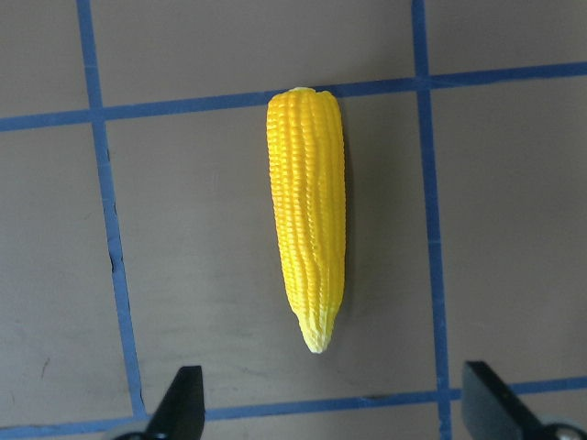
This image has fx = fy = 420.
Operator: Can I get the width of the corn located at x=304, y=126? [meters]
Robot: It measures about 0.046 meters.
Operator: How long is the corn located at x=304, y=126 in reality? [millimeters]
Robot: About 181 millimeters.
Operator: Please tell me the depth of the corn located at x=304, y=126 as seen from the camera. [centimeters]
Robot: Depth: 26.6 centimeters.
